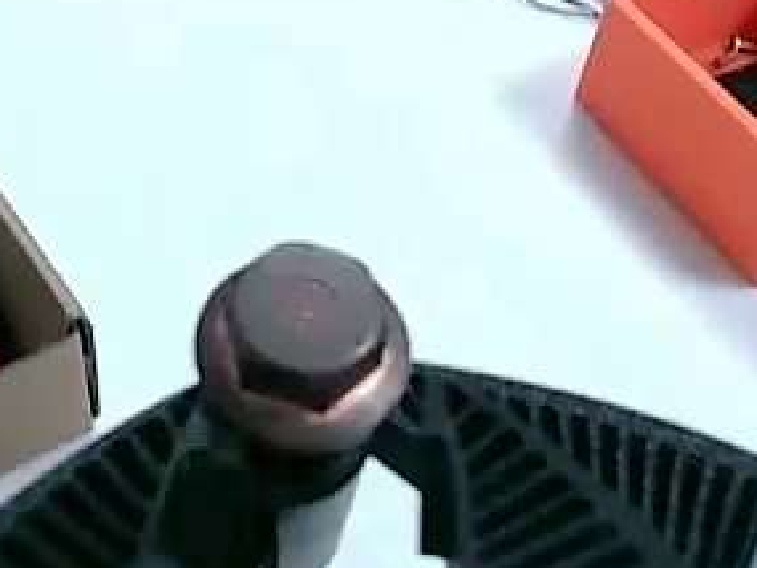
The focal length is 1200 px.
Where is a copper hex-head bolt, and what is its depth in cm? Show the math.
Pixel: (304, 362)
Endpoints: (217, 292), (395, 408)
Size in the image = sqrt((395 - 217)^2 + (408 - 292)^2) = 212 px
True size: about 2.3 cm
Depth = focal length * true size / size in the image = 1200 * 2.3 / 212 = 13.0 cm
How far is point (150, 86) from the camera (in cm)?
43.4
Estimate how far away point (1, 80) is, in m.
0.429
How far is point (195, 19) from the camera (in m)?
0.458
